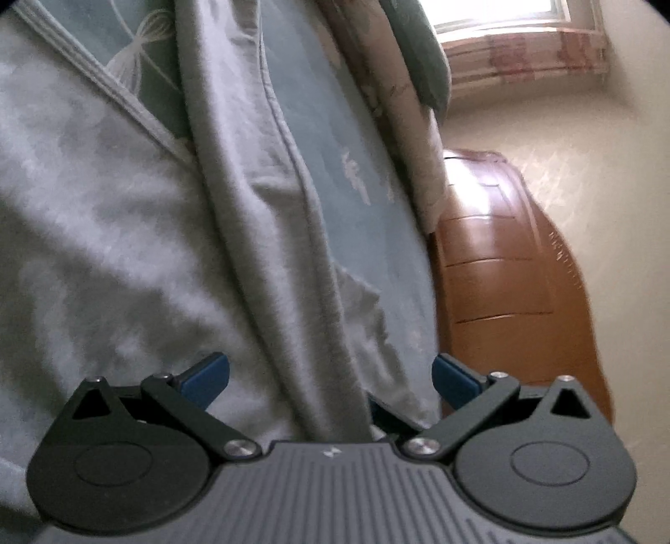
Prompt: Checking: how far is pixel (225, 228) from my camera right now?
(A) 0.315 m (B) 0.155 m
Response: B

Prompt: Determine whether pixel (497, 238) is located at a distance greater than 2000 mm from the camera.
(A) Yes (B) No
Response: B

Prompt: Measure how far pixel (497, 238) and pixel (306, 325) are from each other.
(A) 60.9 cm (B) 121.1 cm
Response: B

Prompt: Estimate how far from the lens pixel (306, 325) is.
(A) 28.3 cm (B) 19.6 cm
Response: B

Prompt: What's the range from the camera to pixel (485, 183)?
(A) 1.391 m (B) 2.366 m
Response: A

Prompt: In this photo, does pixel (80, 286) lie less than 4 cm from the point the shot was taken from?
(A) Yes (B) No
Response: B

